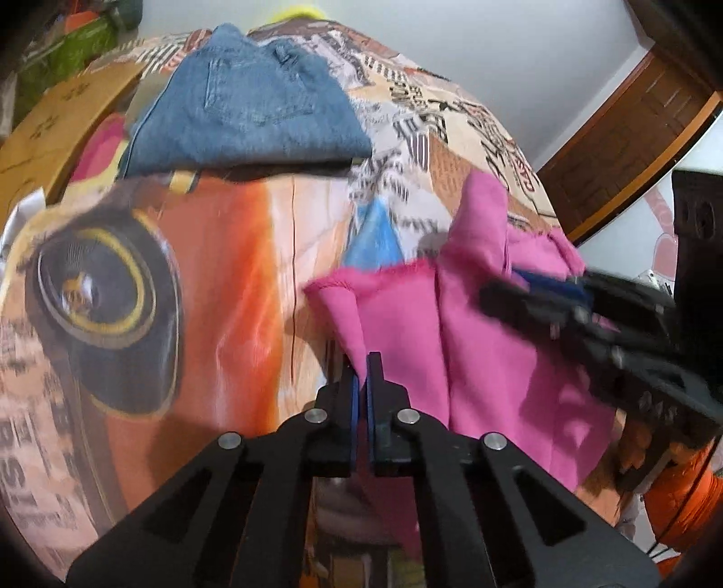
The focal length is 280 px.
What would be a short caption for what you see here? Robot grippers handling pink clothing
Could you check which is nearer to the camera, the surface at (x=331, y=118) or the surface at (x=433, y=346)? Pretty sure it's the surface at (x=433, y=346).
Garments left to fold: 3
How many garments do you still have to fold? I still have 3 garments left to fold.
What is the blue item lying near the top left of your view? Folded denim clothing
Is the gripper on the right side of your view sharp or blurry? Somewhat blurry
